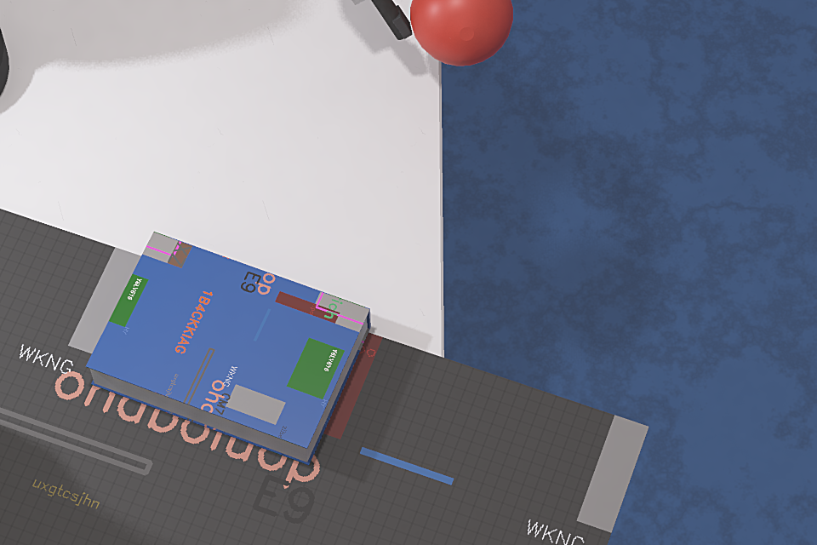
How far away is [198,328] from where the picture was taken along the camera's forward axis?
1.713m

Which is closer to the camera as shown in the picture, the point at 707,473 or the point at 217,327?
the point at 217,327

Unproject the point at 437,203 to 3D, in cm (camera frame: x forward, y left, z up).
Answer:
(179.8, -2.2, 5.3)

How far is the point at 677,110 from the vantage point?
2.745 meters

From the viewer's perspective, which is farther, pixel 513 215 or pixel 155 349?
pixel 513 215

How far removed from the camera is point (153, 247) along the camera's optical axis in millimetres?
1743

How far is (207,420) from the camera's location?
1704 mm

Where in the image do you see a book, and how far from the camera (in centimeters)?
(230, 347), 170.6 centimeters

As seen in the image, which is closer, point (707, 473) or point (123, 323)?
point (123, 323)

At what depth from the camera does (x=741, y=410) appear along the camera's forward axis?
8.441ft

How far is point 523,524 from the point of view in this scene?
5.506ft

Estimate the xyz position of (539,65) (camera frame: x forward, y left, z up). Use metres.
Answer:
(2.774, -0.154, 0.245)

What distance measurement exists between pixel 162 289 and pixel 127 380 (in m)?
0.076

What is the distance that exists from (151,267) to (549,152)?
1055 millimetres

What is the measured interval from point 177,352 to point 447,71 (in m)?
1.126

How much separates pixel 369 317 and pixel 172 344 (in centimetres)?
14.6

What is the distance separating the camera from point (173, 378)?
5.561 feet

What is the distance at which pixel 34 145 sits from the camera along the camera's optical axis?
182.3 centimetres
